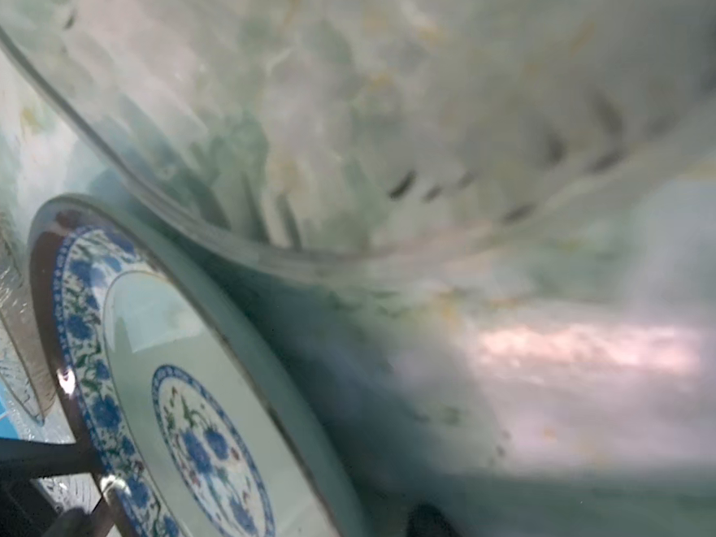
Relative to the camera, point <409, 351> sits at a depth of 8.7 cm.
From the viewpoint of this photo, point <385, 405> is 9.7 cm away.
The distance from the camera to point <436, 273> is 7.6 cm.
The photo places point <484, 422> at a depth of 8.3 cm.
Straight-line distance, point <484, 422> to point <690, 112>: 4.7 cm.
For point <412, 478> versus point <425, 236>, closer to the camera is point <425, 236>.
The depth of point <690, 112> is 5.1 cm.
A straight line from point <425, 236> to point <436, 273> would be 0.5 cm long.
